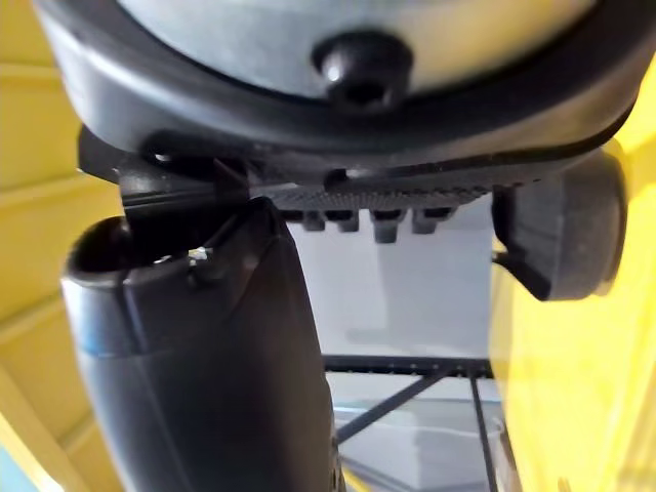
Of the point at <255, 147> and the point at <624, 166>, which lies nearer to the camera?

the point at <255, 147>

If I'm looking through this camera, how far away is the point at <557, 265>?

0.218 metres

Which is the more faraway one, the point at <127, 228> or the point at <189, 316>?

the point at <127, 228>

